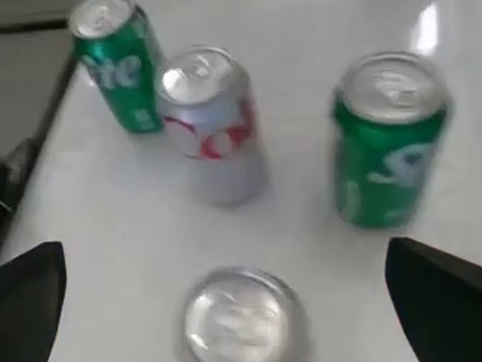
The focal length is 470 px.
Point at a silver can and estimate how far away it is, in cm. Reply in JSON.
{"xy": [239, 327], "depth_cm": 21.1}
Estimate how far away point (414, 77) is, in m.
0.257
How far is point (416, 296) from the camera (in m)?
0.095
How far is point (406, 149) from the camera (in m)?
0.253
